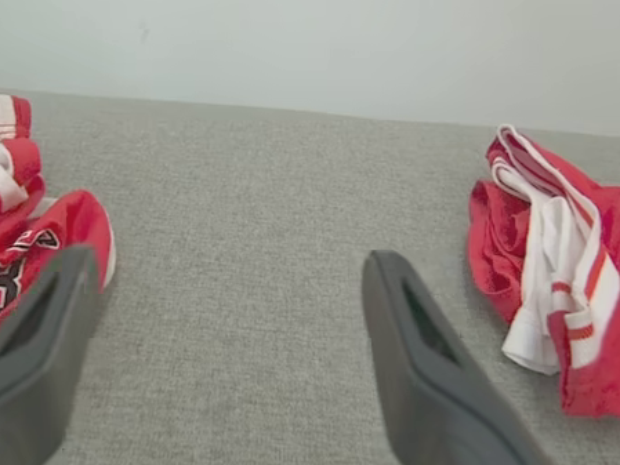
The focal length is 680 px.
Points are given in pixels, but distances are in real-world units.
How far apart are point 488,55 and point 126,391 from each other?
0.513 m

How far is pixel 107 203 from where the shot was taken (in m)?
0.314

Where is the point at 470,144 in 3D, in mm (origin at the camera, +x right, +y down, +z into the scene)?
(100, -56, 441)

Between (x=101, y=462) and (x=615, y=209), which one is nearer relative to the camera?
(x=101, y=462)

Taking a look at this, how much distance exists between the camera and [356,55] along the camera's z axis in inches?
24.86

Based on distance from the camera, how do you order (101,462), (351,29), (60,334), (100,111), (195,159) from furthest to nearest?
(351,29) > (100,111) > (195,159) > (101,462) > (60,334)

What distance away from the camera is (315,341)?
261 millimetres

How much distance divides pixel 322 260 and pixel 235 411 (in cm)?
9.2

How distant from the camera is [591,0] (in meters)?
0.611

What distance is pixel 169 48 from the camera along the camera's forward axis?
2.040 ft

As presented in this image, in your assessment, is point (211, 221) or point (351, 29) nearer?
point (211, 221)

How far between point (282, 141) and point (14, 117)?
0.568 feet

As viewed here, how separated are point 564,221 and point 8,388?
24.3 cm

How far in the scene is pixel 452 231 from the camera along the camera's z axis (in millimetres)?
340

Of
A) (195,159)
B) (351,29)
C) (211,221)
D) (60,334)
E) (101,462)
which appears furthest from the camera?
(351,29)

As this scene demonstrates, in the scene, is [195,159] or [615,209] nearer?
[615,209]

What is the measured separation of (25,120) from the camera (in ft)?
0.914

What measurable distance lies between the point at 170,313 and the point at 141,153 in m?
0.138

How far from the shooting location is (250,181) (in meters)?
0.354

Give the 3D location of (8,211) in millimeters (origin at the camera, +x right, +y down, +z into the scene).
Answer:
(-113, -7, 246)

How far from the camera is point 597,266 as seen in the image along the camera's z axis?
251 mm

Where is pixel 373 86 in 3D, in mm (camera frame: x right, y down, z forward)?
(60, -139, 649)

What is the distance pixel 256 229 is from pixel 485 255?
0.100 meters
